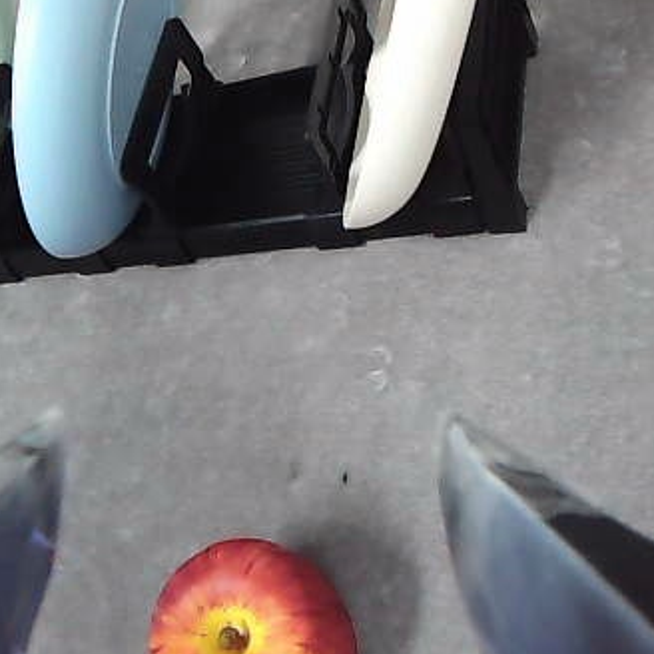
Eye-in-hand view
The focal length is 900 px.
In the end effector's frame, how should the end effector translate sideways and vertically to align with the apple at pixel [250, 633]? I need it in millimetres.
Left: 1 millimetre / down: 150 millimetres
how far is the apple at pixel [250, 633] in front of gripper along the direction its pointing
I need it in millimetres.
Roughly 122 millimetres
